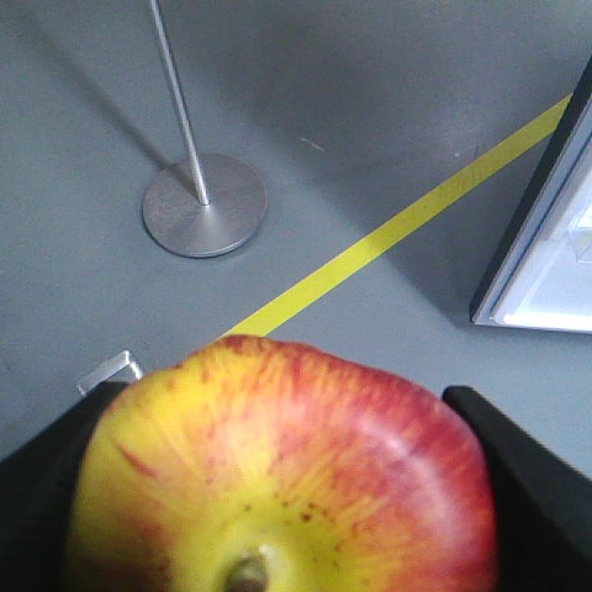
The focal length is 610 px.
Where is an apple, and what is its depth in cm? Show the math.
Position in the image: (263, 465)
Endpoints: (82, 463), (485, 463)
Apparent size = 485 - 82 = 403 px
Real size ≈ 6.0 cm
Depth = focal length * real size / apparent size = 610 * 6.0 / 403 = 9.1 cm
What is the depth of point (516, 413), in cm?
111.9
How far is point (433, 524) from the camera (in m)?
0.086
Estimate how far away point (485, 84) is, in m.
1.549
